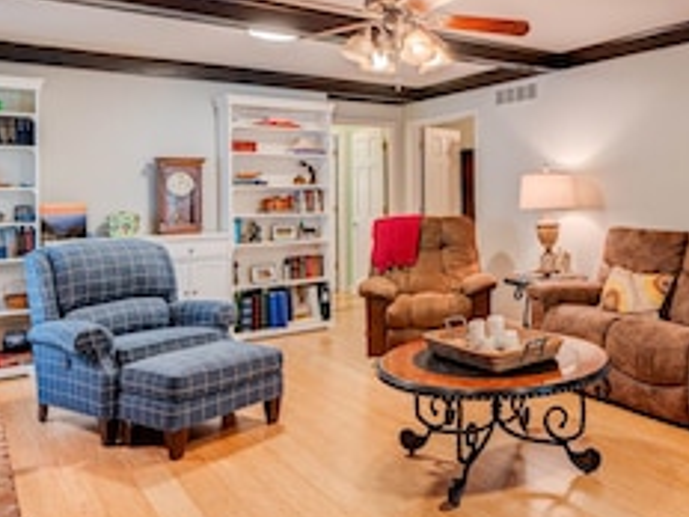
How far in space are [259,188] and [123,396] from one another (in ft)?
10.0

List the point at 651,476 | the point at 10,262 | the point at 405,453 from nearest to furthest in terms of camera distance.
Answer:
the point at 651,476 < the point at 405,453 < the point at 10,262

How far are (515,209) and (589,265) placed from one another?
1072 millimetres

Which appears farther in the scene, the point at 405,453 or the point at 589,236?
the point at 589,236

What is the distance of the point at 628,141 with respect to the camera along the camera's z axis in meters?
4.57

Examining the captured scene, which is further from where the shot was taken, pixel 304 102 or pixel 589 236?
pixel 304 102

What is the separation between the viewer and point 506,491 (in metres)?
2.80

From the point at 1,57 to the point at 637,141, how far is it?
4.54 m

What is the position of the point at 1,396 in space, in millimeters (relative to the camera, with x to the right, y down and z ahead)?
(-1886, 784, 5080)

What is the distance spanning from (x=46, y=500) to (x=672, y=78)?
4.06 m

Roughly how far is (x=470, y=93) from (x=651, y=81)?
87.7 inches

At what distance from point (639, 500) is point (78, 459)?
2604 mm

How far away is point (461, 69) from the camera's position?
230 inches

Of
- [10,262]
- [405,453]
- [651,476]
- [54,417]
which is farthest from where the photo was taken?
[10,262]

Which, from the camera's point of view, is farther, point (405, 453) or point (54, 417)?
point (54, 417)

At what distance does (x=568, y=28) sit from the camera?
4.25 m

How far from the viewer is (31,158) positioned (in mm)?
5771

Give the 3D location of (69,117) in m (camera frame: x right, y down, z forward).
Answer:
(-1.88, -1.11, 5.91)

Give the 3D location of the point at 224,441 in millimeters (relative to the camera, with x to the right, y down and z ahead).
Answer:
(-490, 880, 3822)

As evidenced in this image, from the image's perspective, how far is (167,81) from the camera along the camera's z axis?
6.15 meters

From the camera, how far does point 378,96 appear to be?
22.5 feet

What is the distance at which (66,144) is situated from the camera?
592cm

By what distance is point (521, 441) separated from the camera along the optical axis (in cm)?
330
